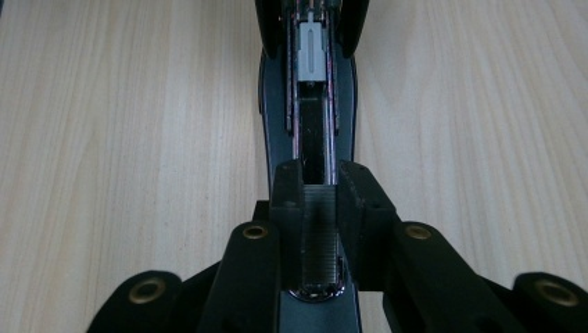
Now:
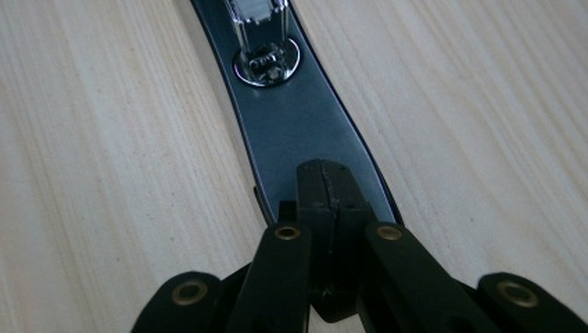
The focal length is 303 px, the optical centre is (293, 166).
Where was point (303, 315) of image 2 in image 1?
on the gripper
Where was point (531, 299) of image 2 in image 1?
on the gripper
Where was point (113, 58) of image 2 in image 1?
[187, 200]
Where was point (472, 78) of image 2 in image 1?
out of view
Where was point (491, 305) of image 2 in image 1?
on the gripper
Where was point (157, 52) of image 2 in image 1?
[225, 209]
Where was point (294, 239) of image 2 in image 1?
on the gripper
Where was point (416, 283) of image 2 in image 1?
on the gripper
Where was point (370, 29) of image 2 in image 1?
hidden
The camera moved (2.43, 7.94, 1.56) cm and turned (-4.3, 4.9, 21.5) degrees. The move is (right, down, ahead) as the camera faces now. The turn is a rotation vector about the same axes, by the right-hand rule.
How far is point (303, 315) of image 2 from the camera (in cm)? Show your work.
Match in image 1: it moves with the camera, so can't triangulate
Depth ≈ 4.8 cm
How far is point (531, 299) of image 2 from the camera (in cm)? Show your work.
Match in image 1: it moves with the camera, so can't triangulate
Depth ≈ 5.3 cm
